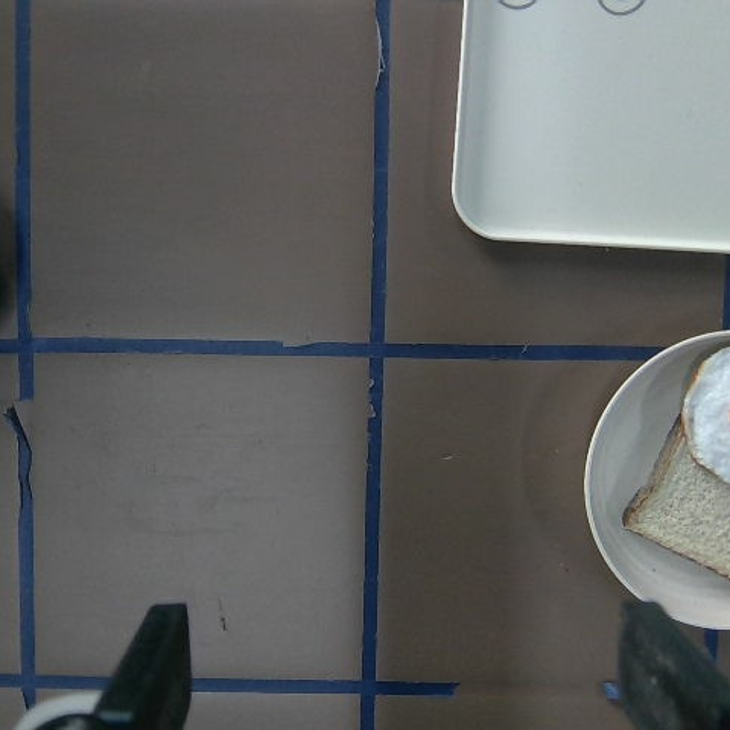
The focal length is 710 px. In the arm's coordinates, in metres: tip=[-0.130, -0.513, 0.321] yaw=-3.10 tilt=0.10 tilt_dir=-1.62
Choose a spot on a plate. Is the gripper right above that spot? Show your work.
Plate: pixel (701, 599)
Spot straight below the gripper: (361, 442)
Offset right in the picture ~ 0.229 m
Offset up in the picture ~ -0.110 m
Picture right, in the arm's axes = (cos(yaw), sin(yaw)) = (cos(-3.10), sin(-3.10)) = (-0.999, -0.042)
Picture up, in the arm's axes = (-sin(yaw), cos(yaw)) = (0.042, -0.999)
Move = offset right * picture right + offset up * picture up = 0.229 * (-0.999, -0.042) + (-0.110) * (0.042, -0.999) = (-0.233, 0.100) m
New position = tip + move = (-0.130, -0.513) + (-0.233, 0.100) = (-0.363, -0.413) m
Length of the move = sqrt((-0.233)**2 + 0.100**2) = 0.254 m
Lined up (within 0.02 m)? 0.254 >= 0.02, so no
